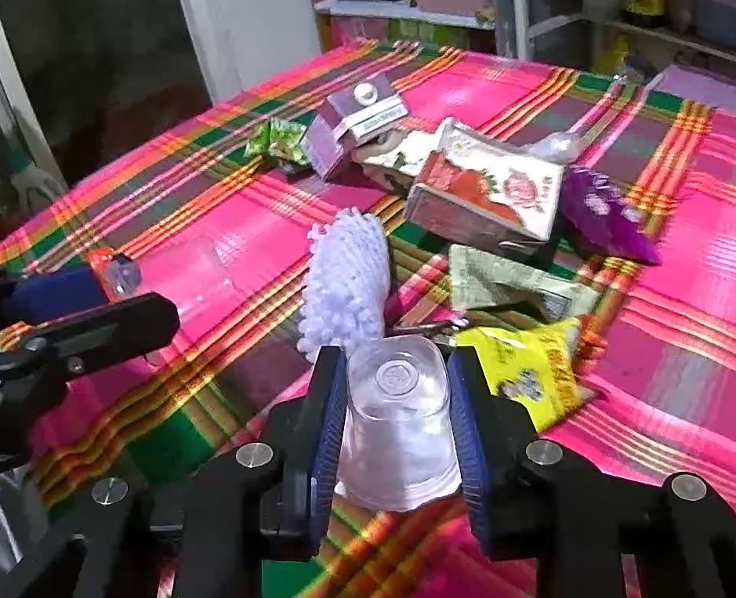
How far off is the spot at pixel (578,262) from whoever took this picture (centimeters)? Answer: 25.0 centimeters
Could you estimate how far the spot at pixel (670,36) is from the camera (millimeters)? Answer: 822 millimeters
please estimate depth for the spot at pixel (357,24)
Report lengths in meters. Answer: 1.280 meters
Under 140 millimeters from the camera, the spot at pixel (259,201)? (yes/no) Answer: no
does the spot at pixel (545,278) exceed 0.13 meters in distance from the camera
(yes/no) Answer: yes
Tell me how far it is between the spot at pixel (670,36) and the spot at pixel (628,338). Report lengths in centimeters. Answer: 103.5 centimeters
